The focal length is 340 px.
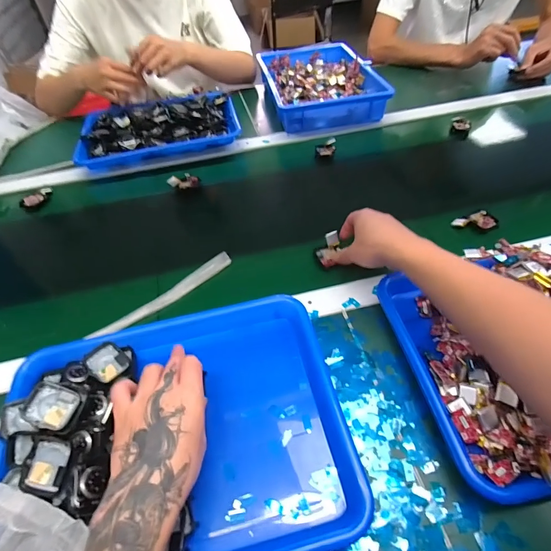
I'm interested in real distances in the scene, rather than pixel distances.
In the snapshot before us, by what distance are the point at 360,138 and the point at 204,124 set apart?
32.6cm

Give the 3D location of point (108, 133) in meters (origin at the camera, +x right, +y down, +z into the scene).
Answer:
(-0.340, -0.288, 0.698)

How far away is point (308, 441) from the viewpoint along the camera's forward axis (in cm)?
34.3

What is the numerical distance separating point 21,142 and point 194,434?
32.16 inches

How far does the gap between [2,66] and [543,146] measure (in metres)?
2.805

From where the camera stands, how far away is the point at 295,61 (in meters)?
0.918

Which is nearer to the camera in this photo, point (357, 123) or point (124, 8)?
point (357, 123)

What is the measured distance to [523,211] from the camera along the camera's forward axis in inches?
50.31

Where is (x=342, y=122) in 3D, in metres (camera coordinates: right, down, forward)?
(0.143, -0.324, 0.731)

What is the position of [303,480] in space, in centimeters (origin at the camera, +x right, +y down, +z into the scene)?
(2.6, 19.2, 32.2)

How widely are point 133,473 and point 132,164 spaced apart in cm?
58.9

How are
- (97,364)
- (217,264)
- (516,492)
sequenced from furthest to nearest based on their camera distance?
1. (217,264)
2. (97,364)
3. (516,492)

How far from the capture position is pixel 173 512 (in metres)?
0.250

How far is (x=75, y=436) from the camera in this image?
1.069 feet

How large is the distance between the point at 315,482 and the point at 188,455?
4.85 inches

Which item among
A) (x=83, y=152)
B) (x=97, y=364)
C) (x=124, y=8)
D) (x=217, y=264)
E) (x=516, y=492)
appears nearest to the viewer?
(x=516, y=492)

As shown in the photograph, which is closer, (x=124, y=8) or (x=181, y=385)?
(x=181, y=385)

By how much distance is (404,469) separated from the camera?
0.326 m

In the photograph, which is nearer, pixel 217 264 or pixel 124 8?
pixel 217 264

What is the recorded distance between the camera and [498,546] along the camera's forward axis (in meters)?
0.287

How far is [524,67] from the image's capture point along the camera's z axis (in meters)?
0.823

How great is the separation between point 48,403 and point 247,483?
20.8cm

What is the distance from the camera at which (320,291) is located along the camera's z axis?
0.465m
